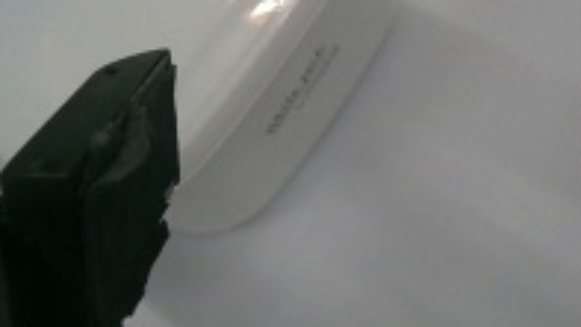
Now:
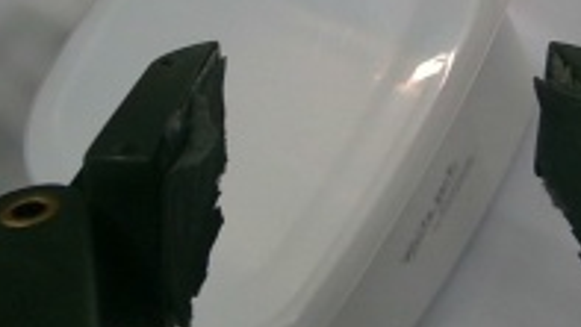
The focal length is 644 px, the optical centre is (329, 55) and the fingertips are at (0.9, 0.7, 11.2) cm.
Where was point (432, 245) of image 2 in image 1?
[297, 119]
